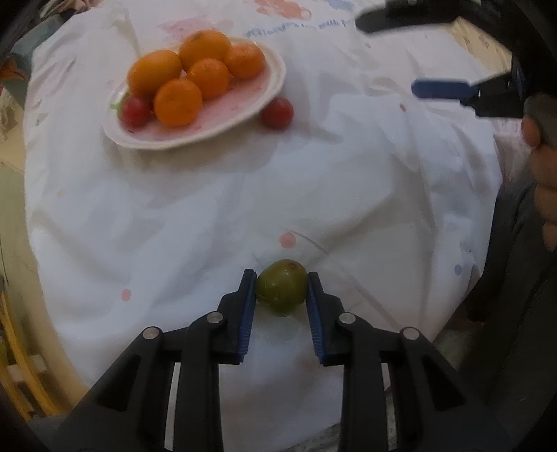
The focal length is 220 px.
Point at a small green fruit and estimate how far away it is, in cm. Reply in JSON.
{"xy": [282, 287], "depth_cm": 10.7}
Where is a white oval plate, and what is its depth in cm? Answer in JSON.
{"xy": [139, 143], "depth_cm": 14.0}
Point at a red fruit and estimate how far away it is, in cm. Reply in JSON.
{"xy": [135, 110], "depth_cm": 14.8}
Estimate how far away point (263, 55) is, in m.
0.17
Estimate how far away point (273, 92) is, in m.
0.16
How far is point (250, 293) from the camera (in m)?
0.10
